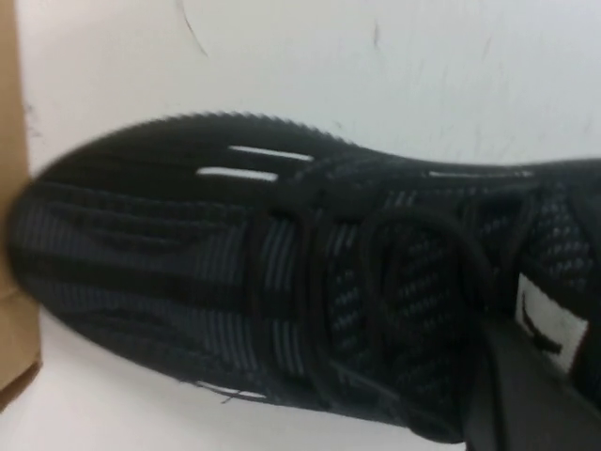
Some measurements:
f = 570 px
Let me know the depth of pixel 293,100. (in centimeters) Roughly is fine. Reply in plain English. Pixel 293,100 lies at roughly 22 cm from the camera.
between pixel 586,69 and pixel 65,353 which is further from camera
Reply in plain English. Measured from the camera, the farther of pixel 586,69 and pixel 65,353 is pixel 65,353.
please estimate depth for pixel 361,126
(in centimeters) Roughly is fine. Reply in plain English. Pixel 361,126 sits 22 cm from the camera.
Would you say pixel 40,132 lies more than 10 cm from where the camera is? yes
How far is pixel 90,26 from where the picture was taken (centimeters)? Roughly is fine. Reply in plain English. Measured from the camera, pixel 90,26 is 22 cm away.
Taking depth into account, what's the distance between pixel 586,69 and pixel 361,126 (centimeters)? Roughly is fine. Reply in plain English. The direct distance between pixel 586,69 and pixel 361,126 works out to 8 cm.
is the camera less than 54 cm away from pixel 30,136 yes
